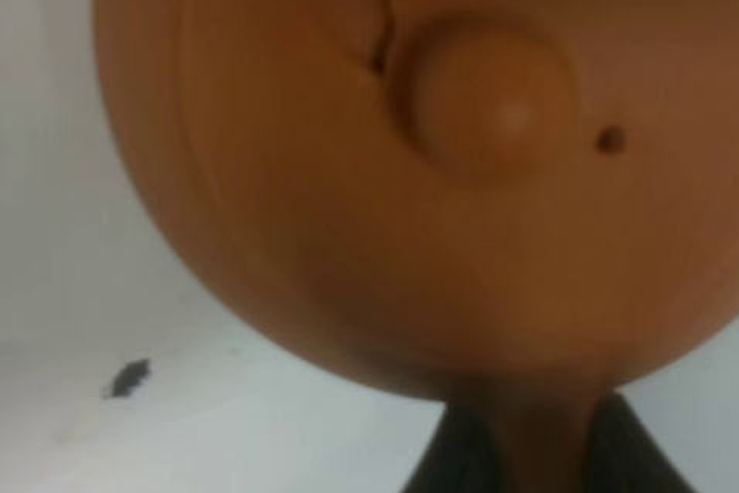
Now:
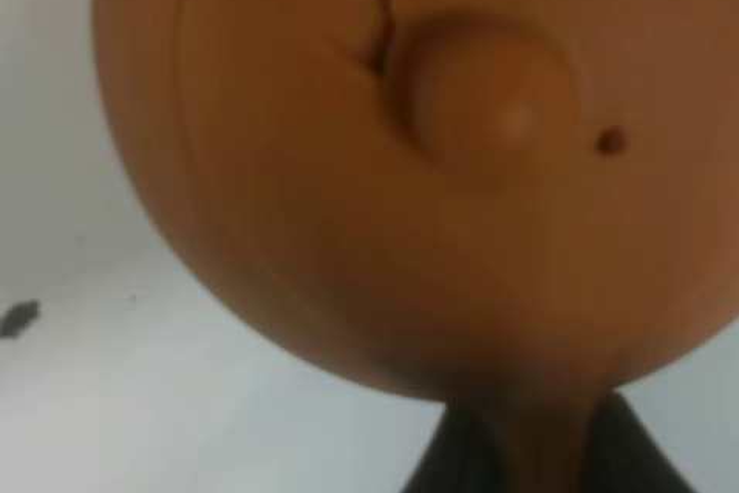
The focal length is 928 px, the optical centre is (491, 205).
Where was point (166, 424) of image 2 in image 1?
[265, 471]
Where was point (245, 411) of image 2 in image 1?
[337, 456]
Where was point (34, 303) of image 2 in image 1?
[145, 362]
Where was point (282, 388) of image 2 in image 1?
[372, 432]
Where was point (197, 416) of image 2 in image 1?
[293, 462]
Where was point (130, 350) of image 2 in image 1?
[231, 400]
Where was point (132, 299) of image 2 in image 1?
[232, 351]
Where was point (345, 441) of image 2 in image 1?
hidden
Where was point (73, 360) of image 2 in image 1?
[180, 413]
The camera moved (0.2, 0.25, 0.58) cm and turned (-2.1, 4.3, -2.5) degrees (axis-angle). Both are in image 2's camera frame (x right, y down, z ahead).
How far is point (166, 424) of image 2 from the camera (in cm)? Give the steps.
Match in image 1: (265, 471)
Lens distortion: small
With the camera's turn undone = (265, 471) rotated by (2.1, -4.3, 2.5) degrees = (181, 428)
Disparity in x = 181 - 166 = 15 px
Pixels from centre = 181 - 491 = -310 px
Depth = (focal length * move right - pixels from centre * move ahead) / disparity = (928 * 0.2 - (-310) * 0.58) / 15 = (185.6 - (-179.8)) / 15 = 365.4 / 15 = 24.4 cm
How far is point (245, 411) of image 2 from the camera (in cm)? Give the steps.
Match in image 1: (337, 456)
Lens distortion: small
With the camera's turn undone = (337, 456) rotated by (2.1, -4.3, 2.5) degrees = (256, 415)
Disparity in x = 256 - 245 = 11 px
Pixels from centre = 256 - 491 = -235 px
Depth = (focal length * move right - pixels from centre * move ahead) / disparity = (928 * 0.2 - (-235) * 0.58) / 11 = (185.6 - (-136.3)) / 11 = 321.9 / 11 = 29.3 cm
